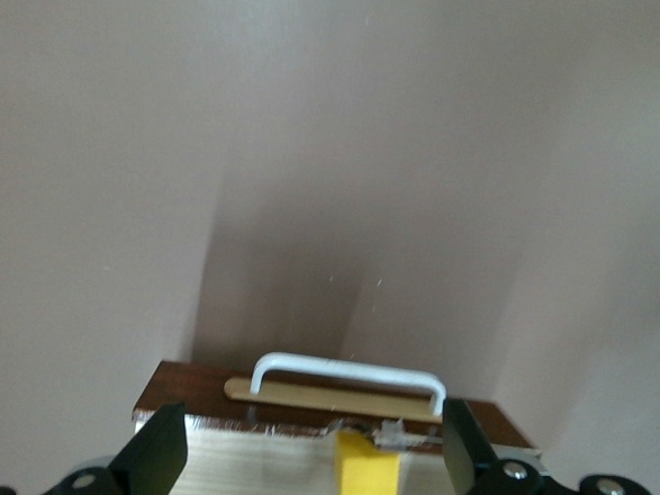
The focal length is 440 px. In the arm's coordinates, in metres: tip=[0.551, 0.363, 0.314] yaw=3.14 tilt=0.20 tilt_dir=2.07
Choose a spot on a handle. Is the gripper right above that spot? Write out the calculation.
Handle: at (347, 374)
Where the gripper would land: (303, 222)
Offset right in the picture ~ 0.031 m
Offset up in the picture ~ -0.093 m
Picture right, in the arm's axes = (cos(yaw), sin(yaw)) = (cos(3.14), sin(3.14)) = (-1.000, 0.002)
Picture up, in the arm's axes = (-sin(yaw), cos(yaw)) = (-0.002, -1.000)
Move = offset right * picture right + offset up * picture up = 0.031 * (-1.000, 0.002) + (-0.093) * (-0.002, -1.000) = (-0.031, 0.093) m
Target = tip + move = (0.551, 0.363) + (-0.031, 0.093) = (0.520, 0.456) m
Length of the move = sqrt((-0.031)**2 + 0.093**2) = 0.098 m
Lined up (within 0.02 m)? 0.098 >= 0.02, so no
